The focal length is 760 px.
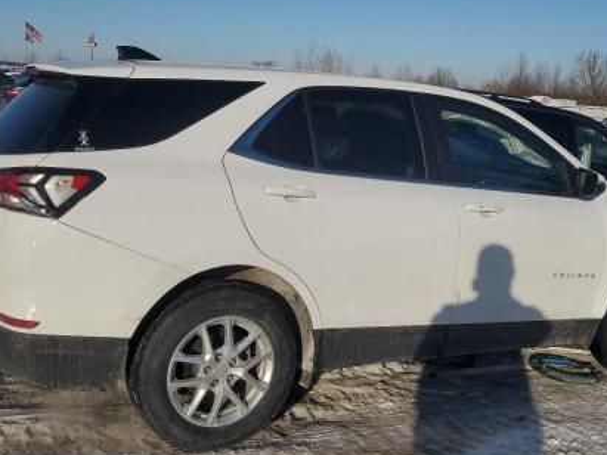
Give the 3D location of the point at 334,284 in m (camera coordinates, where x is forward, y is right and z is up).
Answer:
(3.73, 0.15, -0.28)

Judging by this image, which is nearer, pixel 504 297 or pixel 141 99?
pixel 141 99

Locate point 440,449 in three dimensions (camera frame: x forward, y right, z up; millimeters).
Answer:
(3788, 686, -1110)

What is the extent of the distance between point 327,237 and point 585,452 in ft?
5.71

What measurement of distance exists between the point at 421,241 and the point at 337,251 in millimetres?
493

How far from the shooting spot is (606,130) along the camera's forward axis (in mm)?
9458

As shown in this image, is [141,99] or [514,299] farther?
[514,299]

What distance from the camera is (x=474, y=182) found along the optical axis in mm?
4196

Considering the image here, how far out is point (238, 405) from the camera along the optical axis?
3.61 m

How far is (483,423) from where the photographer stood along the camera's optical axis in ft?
13.5

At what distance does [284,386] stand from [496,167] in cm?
178

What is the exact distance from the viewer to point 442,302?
13.4ft

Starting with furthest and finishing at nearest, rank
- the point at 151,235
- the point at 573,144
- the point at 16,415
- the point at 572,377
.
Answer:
the point at 573,144
the point at 572,377
the point at 16,415
the point at 151,235

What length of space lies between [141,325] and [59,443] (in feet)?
2.52

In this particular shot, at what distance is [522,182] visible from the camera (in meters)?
4.45

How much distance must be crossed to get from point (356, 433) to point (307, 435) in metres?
0.26

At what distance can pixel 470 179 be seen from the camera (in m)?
4.19

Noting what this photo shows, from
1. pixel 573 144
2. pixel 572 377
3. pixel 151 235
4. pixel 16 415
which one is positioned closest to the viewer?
pixel 151 235

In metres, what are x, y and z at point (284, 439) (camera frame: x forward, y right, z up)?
(3.80, -0.10, -1.06)

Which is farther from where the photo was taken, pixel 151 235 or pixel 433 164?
pixel 433 164

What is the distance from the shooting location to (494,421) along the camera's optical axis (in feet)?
13.7

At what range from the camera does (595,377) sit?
16.5ft

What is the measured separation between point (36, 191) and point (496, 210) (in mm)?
2373
